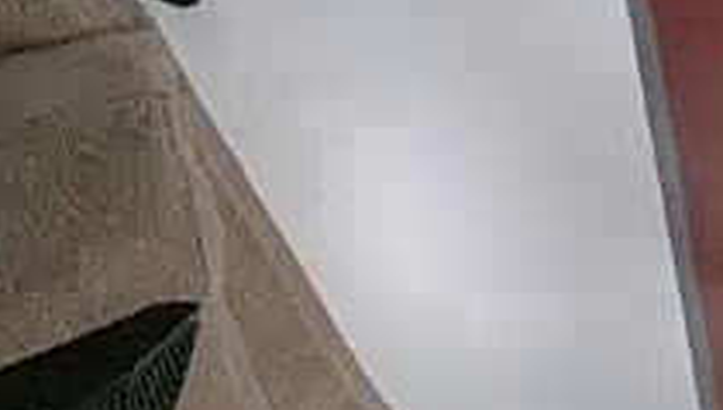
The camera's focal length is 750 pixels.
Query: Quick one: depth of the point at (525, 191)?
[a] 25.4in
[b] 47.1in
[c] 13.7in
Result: c
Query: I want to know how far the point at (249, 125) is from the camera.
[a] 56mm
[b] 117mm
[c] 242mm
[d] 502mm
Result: c
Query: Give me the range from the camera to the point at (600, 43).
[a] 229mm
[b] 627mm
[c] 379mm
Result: c
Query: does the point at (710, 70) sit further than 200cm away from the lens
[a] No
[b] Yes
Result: b
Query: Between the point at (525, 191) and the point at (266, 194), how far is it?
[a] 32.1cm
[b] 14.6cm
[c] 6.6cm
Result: b
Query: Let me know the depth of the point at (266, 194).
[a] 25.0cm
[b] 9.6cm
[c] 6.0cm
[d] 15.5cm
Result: a
